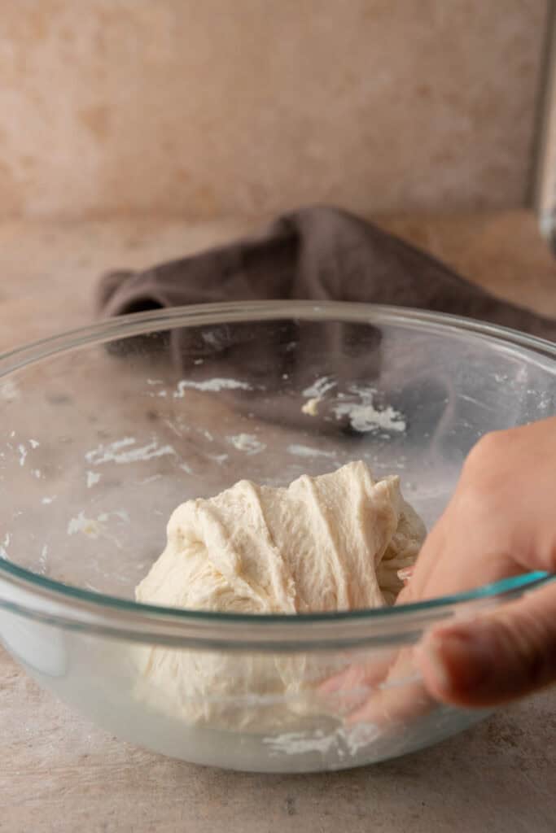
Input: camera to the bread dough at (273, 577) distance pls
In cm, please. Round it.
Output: Maybe 58 centimetres.
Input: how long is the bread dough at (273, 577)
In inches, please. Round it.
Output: Around 6 inches long.
